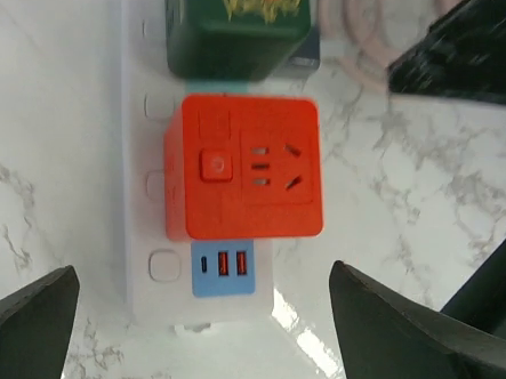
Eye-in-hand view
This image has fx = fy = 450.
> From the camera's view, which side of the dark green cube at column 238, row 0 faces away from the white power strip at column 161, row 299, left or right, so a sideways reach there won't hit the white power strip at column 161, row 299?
Right
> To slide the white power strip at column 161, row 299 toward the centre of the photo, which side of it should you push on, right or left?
Left
